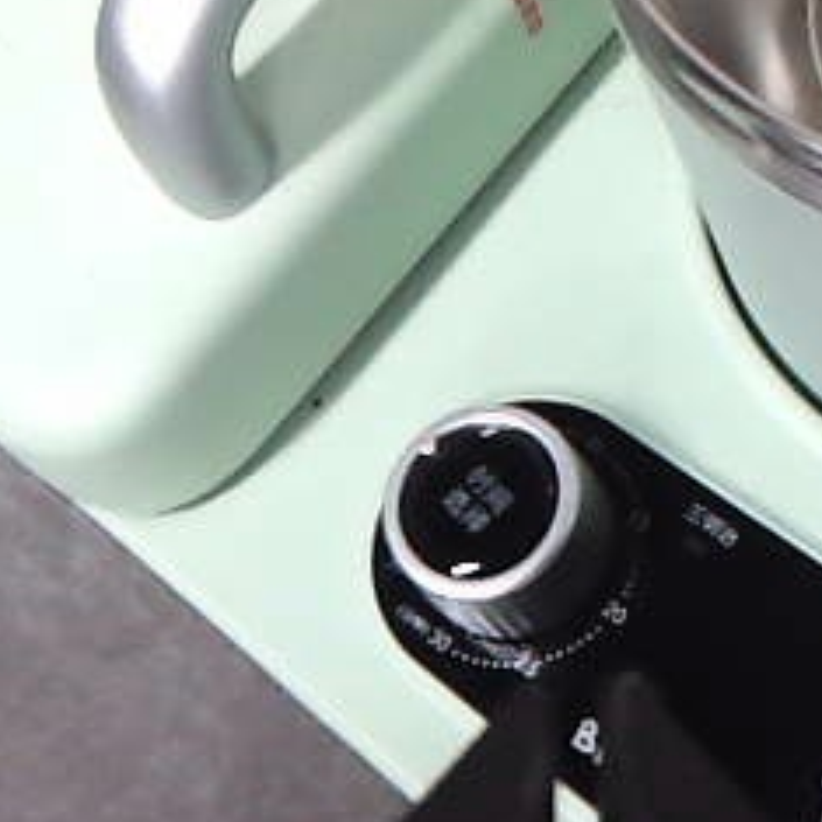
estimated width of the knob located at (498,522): 3.6 cm.
